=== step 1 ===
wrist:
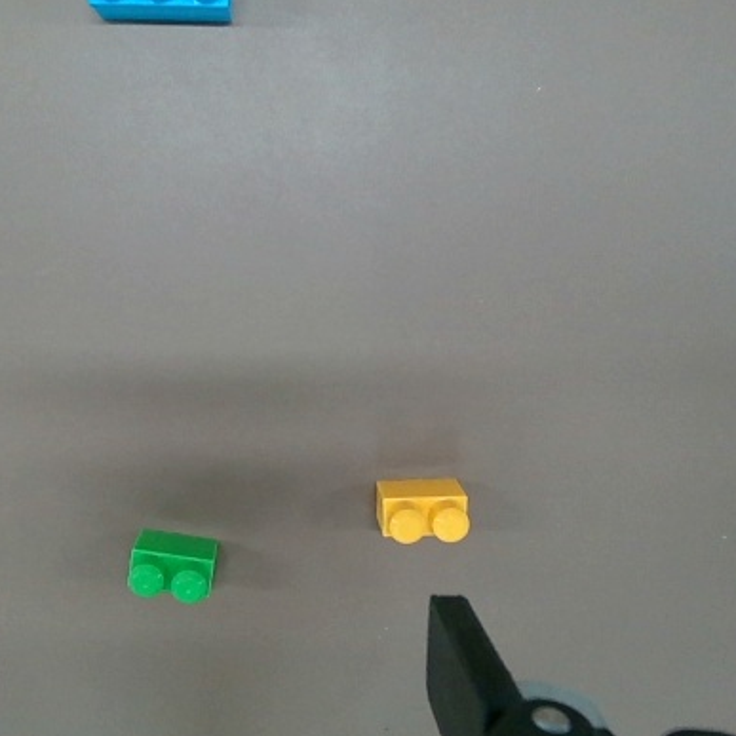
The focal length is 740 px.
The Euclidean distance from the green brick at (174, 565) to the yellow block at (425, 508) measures 190 millimeters.
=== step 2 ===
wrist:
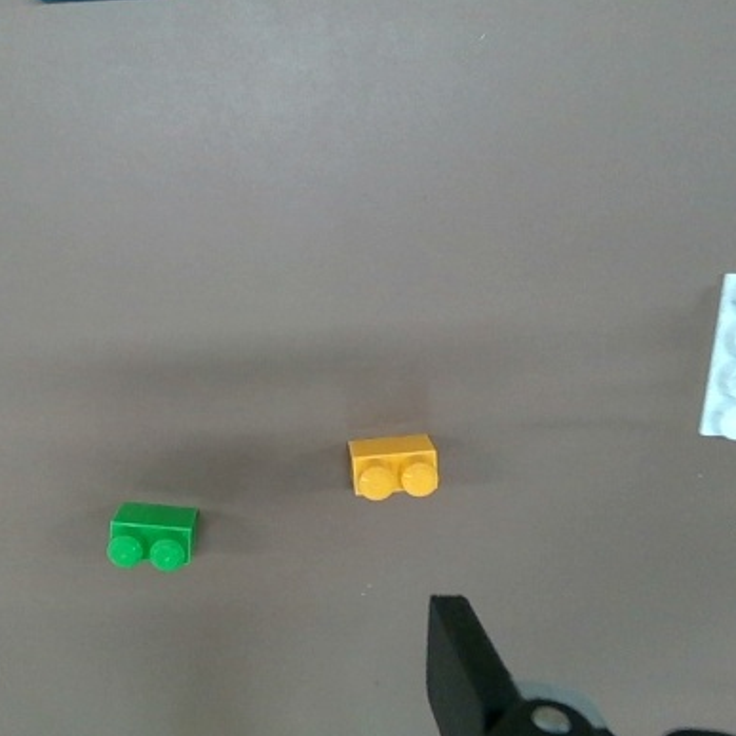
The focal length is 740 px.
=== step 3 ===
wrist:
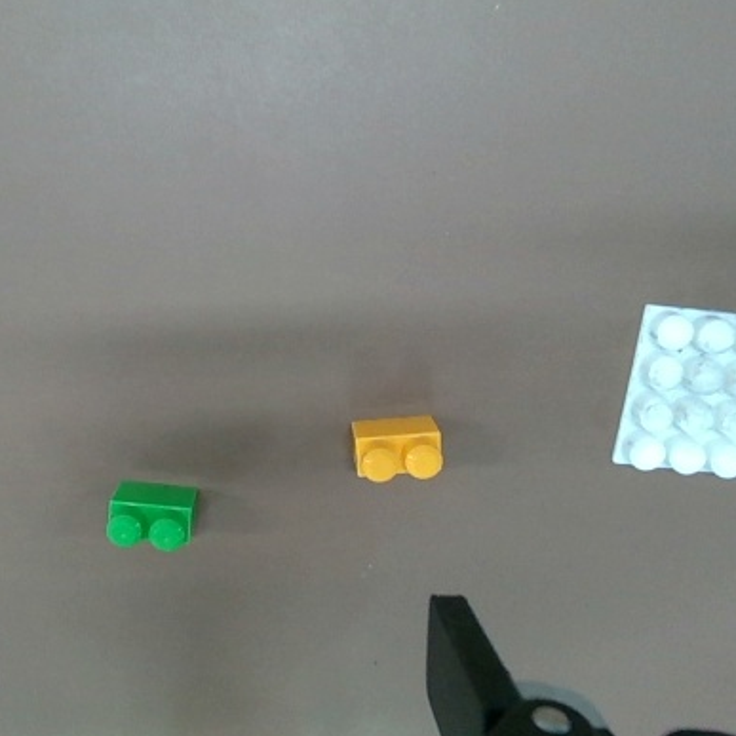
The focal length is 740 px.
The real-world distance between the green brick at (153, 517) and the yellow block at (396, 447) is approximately 188 millimeters.
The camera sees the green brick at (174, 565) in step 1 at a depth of 547 millimeters.
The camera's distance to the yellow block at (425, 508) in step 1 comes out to 539 millimeters.
